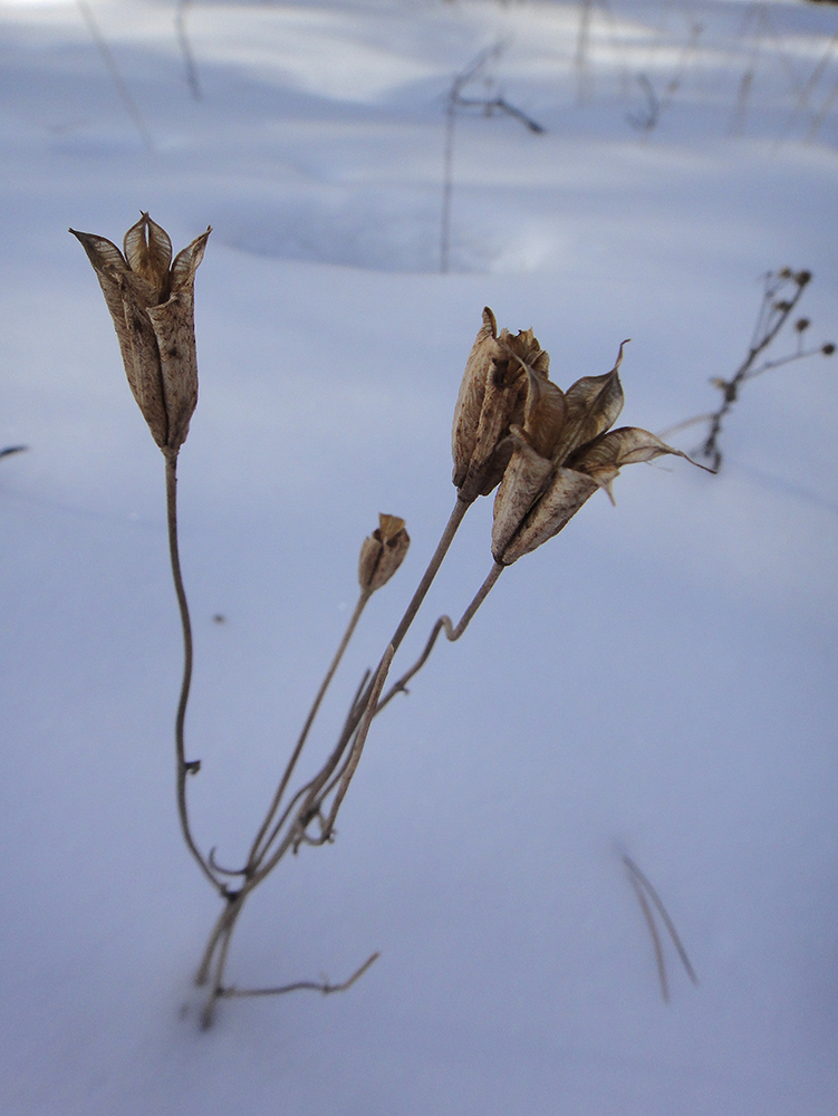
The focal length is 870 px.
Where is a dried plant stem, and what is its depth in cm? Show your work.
Pixel: (321, 783)
Opposite edges: (201, 1025), (455, 502)
Apparent size = √((455 - 201)² + (1025 - 502)²) = 581 px
Physical size ≈ 7.4 cm
Distance from the camera = focal length × physical size / apparent size = 870 × 7.4 / 581 = 11.1 cm
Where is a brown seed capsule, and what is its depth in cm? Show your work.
Pixel: (153, 320)
Opposite edges: (135, 224), (177, 450)
Apparent size = √((177 - 135)² + (450 - 224)²) = 230 px
Physical size ≈ 2.2 cm
Distance from the camera = focal length × physical size / apparent size = 870 × 2.2 / 230 = 8.3 cm
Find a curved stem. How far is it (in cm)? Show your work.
Pixel: (186, 667)
Opposite edges: (170, 457), (220, 892)
Apparent size = √((220 - 170)² + (892 - 457)²) = 438 px
Physical size ≈ 5.2 cm
Distance from the camera = focal length × physical size / apparent size = 870 × 5.2 / 438 = 10.3 cm
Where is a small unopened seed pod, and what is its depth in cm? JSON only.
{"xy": [382, 552], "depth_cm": 10.0}
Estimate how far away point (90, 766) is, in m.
0.144
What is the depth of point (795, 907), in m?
0.145
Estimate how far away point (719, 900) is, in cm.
14.5
